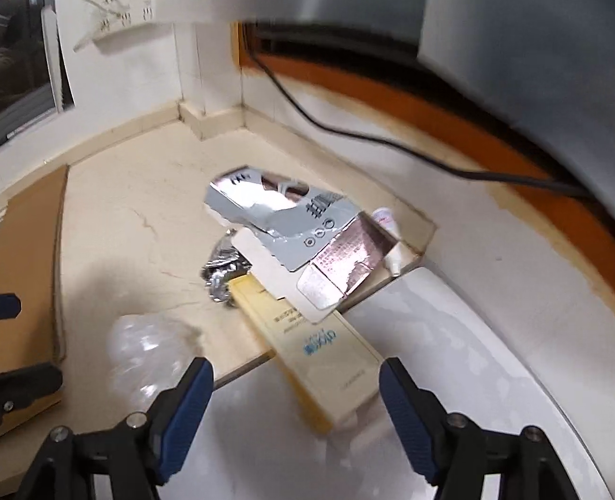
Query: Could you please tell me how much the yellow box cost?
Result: I'm afraid the photo can't tell me what the yellow box cost.
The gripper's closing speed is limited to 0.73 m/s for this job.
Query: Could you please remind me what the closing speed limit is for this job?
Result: The closing speed limit for this job is 0.73 m/s.
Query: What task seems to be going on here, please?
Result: A gripper seems to be picking up or sorting discarded packaging on a pale surface.
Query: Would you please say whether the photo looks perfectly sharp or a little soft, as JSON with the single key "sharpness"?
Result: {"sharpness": "a little soft"}
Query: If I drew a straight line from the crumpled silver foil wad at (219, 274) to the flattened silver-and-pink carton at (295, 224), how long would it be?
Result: 6.8 cm.
